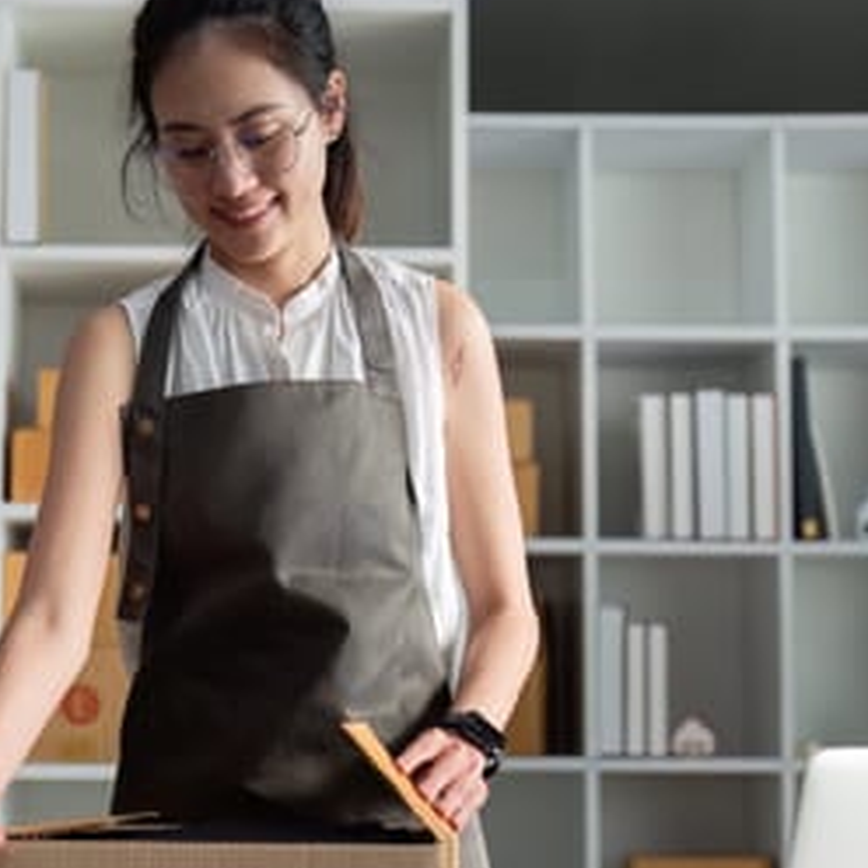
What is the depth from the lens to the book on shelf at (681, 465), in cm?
432.4
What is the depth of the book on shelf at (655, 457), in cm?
432.8
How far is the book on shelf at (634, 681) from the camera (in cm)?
430.1
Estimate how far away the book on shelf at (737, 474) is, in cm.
431.2
